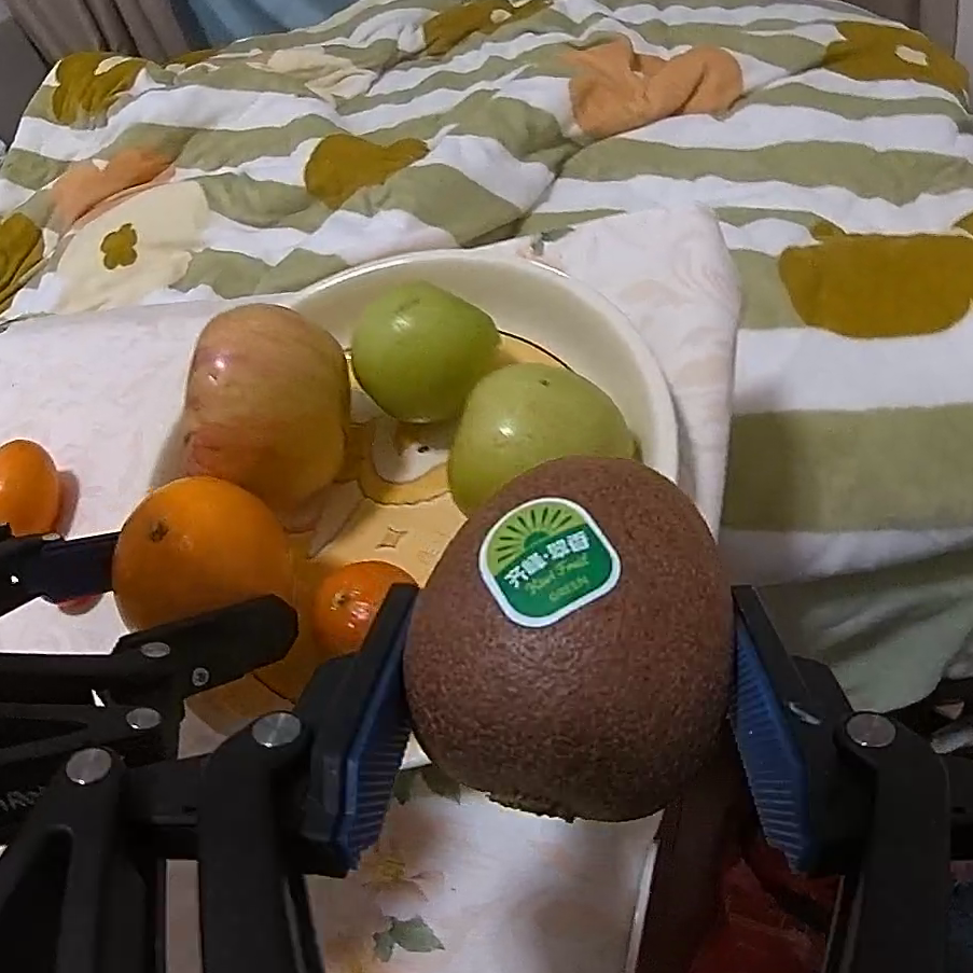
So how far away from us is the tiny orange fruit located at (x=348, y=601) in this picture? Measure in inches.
6.9 inches

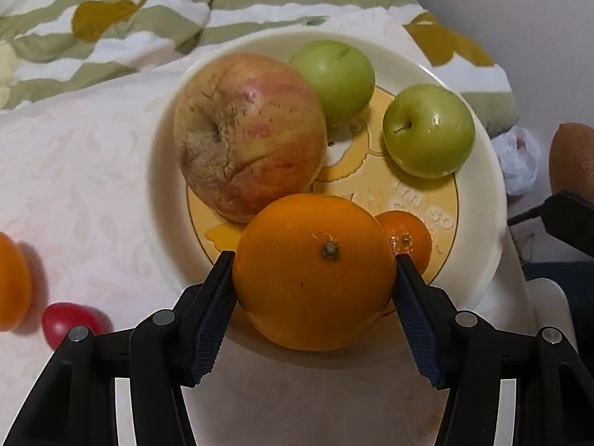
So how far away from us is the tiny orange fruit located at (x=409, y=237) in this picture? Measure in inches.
5.2 inches

